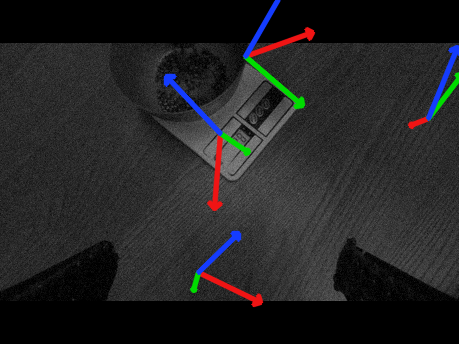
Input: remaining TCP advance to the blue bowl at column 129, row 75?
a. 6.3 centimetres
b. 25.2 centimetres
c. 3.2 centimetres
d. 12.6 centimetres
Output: b.
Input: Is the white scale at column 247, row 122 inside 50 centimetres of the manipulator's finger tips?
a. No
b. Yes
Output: b.
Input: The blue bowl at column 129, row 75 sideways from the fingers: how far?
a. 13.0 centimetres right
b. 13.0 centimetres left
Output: b.
